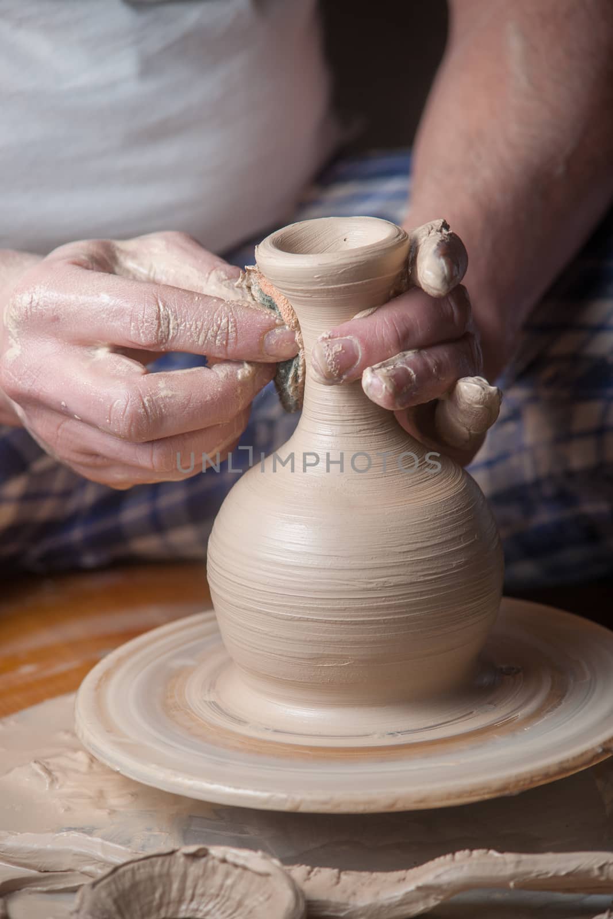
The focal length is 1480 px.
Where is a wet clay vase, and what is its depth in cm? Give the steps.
Pixel: (347, 533)
Endpoints: (336, 220), (355, 735)
Span in pixels = sqrt((355 - 336)^2 + (735 - 220)^2) = 515 px
Actual span: about 19.5 cm
Depth = focal length * actual span / span in pixels = 1480 * 19.5 / 515 = 56.0 cm
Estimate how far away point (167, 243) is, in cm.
61.8
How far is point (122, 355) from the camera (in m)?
0.594
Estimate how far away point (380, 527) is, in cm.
54.8
